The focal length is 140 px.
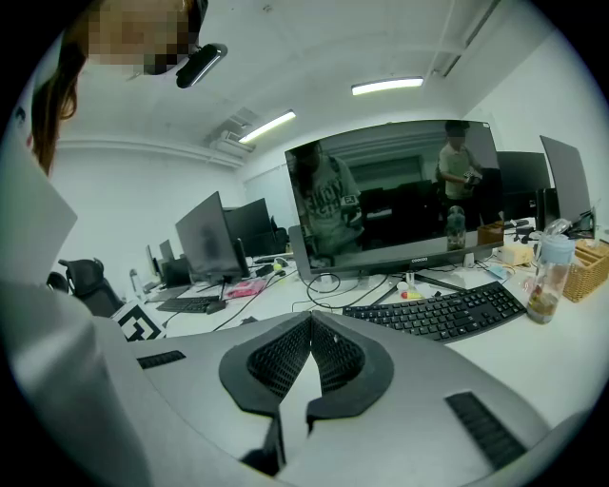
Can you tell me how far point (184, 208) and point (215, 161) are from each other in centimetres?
122.0

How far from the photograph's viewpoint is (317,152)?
329 millimetres

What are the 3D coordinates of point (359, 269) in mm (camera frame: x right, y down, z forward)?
(135, 74, 380)

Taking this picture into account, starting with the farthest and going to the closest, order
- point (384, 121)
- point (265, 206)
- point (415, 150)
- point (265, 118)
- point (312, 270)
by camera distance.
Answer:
point (265, 118) > point (384, 121) > point (265, 206) > point (312, 270) > point (415, 150)

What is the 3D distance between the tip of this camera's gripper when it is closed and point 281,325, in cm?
2.9

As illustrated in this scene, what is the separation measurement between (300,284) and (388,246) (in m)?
0.40

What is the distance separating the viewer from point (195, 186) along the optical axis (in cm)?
228.8

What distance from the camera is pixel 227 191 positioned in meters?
2.98

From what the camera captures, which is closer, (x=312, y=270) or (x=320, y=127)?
(x=312, y=270)

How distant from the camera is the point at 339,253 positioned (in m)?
0.39

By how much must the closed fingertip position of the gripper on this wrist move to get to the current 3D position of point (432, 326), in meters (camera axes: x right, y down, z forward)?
(0.245, 0.111, 0.098)

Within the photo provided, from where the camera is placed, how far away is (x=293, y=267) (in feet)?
2.68

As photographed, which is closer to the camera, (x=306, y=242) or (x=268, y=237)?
(x=306, y=242)

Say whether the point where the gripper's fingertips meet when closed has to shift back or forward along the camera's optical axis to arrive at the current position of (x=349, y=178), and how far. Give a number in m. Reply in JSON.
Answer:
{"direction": "forward", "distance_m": 0.219}

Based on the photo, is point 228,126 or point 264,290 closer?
point 264,290

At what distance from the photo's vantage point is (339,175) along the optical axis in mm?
331

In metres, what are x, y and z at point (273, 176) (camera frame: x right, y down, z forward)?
(-0.811, -1.471, 2.941)

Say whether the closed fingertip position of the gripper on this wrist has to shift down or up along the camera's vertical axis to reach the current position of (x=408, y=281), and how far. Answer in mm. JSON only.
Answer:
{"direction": "down", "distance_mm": 57}

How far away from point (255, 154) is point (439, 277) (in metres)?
3.78

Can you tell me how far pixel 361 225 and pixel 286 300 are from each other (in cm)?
36.3

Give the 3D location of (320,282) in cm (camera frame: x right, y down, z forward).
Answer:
(4.0, 16.4, 57.3)

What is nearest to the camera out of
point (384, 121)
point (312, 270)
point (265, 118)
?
point (312, 270)

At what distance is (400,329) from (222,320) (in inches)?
20.96

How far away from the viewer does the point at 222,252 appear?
22.81 inches

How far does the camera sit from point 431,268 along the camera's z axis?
16.20 inches

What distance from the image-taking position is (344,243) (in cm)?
37.4

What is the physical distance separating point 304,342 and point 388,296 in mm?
364
